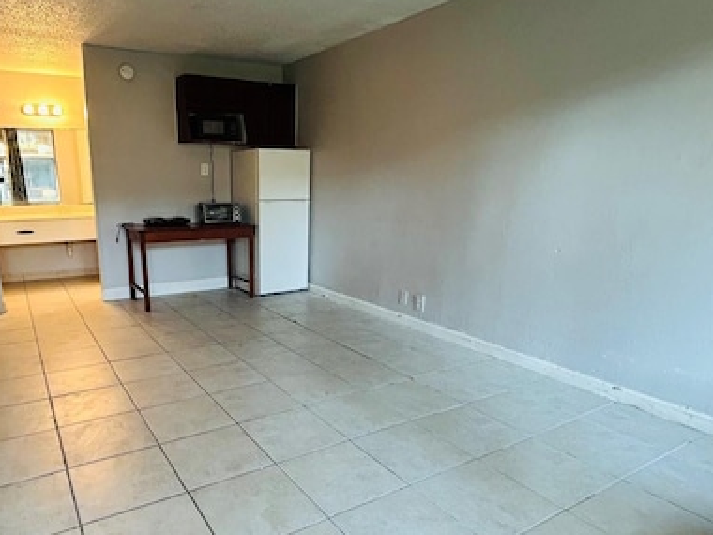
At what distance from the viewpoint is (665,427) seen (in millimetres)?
2656

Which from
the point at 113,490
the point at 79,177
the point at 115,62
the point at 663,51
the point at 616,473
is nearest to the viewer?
the point at 113,490

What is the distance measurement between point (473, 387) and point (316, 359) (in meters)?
0.99

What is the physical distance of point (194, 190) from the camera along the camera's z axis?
5.01 meters

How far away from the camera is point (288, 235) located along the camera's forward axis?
5034 millimetres

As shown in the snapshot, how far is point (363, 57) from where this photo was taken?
4389 millimetres

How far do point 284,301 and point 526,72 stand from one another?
276 cm

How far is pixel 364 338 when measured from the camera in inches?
149

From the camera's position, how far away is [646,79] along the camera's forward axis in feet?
8.97

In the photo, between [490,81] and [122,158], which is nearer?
[490,81]

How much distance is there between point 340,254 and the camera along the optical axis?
483cm

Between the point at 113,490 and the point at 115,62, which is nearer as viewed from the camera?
the point at 113,490

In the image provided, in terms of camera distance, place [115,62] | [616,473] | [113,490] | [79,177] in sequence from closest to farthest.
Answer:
[113,490], [616,473], [115,62], [79,177]

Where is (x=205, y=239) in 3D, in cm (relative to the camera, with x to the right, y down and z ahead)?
(-152, -27, 477)

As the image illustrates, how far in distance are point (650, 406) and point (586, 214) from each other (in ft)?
3.46

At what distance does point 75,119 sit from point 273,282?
3.10 m

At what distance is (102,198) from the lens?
14.6ft

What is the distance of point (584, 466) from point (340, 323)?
2.25m

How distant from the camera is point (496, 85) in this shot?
3379 mm

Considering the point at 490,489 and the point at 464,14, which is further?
the point at 464,14

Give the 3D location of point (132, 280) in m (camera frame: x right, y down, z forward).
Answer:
(-2.27, 0.14, 4.70)

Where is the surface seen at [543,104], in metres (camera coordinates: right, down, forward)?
(1.02, -0.91, 3.15)

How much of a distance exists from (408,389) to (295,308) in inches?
75.2
